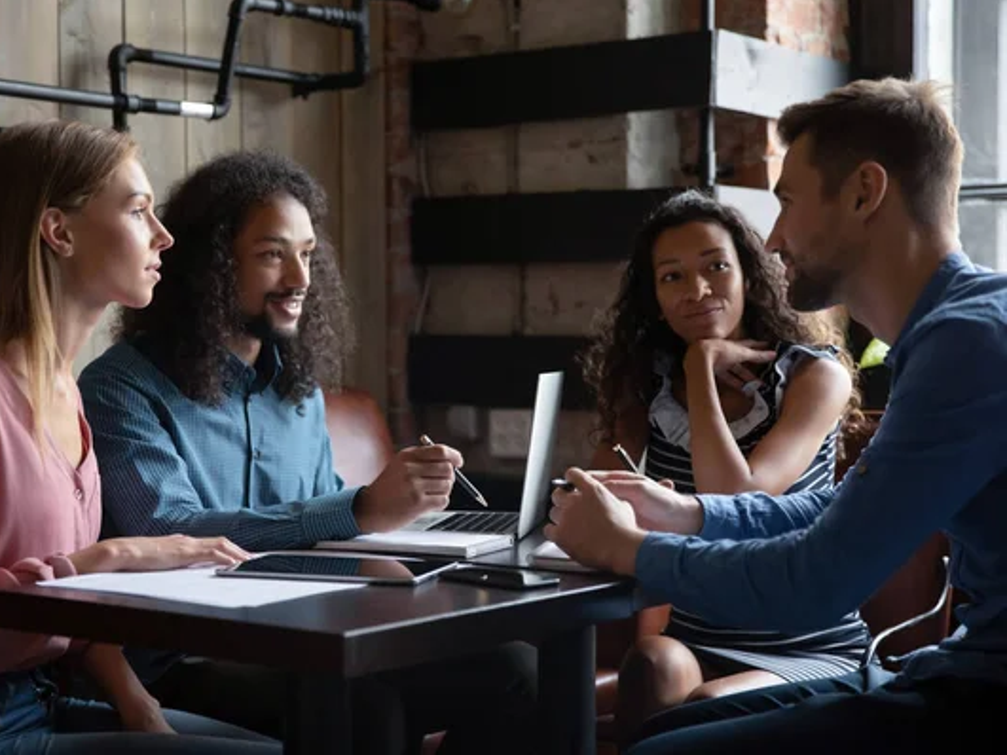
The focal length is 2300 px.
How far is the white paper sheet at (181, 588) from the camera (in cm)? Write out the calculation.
Endpoints: (39, 586), (363, 586)
True size: about 36.9 cm
Size in pixels = 363 - 39 = 324 px
Depth = focal length * true size / size in pixels = 2300 * 36.9 / 324 = 261.9 cm
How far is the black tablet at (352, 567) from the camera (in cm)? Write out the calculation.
Endpoints: (221, 570), (433, 579)
True size: about 25.5 cm
Size in pixels = sqrt((433 - 221)^2 + (579 - 570)^2) = 212 px
Depth = focal length * true size / size in pixels = 2300 * 25.5 / 212 = 276.7 cm
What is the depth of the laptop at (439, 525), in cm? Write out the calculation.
Endpoints: (327, 549), (561, 371)
True size: about 38.9 cm
Size in pixels = sqrt((561 - 327)^2 + (549 - 371)^2) = 294 px
Depth = focal length * true size / size in pixels = 2300 * 38.9 / 294 = 304.3 cm
